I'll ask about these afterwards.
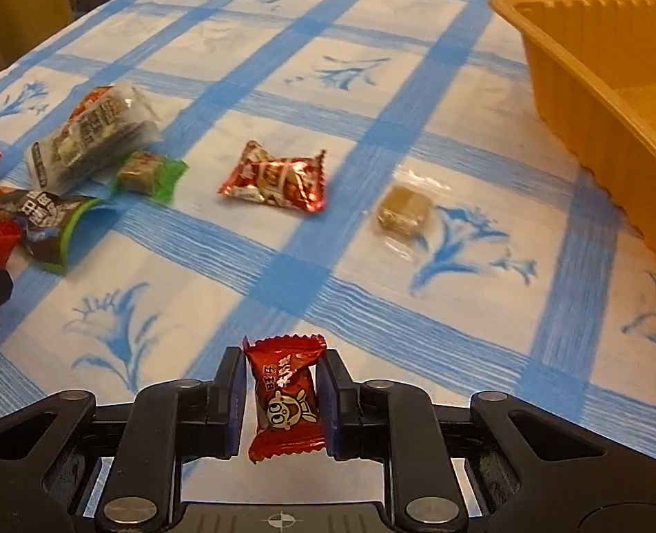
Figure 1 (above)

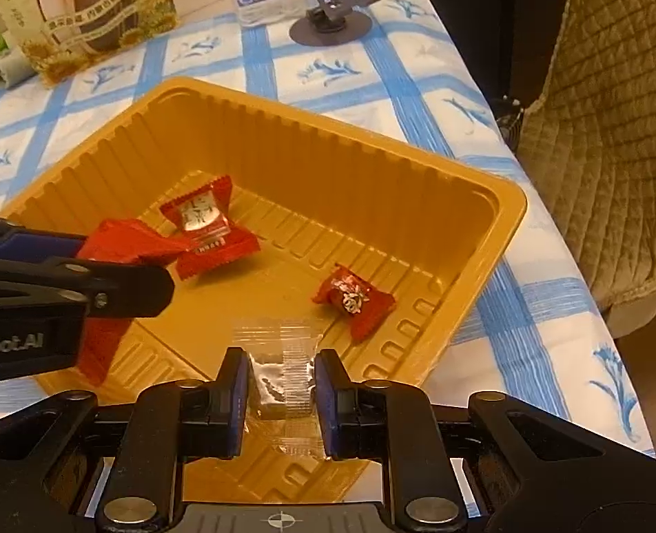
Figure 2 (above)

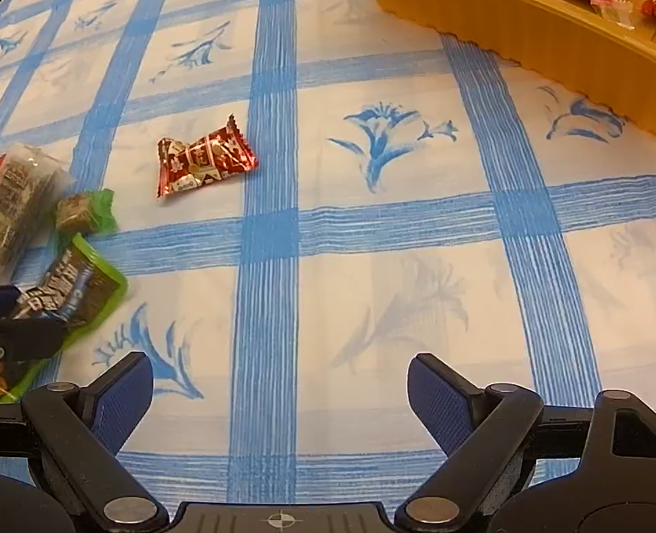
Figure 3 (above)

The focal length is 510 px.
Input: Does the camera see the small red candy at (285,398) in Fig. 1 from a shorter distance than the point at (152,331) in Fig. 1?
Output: yes
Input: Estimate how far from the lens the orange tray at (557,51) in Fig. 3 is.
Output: approximately 9.2 inches
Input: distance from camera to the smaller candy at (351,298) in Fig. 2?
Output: approximately 10.7 inches
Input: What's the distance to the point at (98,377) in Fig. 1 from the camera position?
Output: approximately 7.8 inches
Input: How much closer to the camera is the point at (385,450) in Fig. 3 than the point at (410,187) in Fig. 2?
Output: 3.6 inches
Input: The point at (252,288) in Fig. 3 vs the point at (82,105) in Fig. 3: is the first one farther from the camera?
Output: no
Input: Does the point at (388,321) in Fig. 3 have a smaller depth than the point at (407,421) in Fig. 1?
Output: no
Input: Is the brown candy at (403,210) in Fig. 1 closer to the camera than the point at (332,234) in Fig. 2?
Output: yes
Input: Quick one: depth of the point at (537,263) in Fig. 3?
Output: approximately 8.3 inches
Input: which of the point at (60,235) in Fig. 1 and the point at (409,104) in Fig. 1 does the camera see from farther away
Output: the point at (409,104) in Fig. 1
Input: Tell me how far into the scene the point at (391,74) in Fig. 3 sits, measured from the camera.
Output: approximately 11.1 inches
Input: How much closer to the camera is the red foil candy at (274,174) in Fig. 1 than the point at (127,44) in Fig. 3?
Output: 4.1 inches
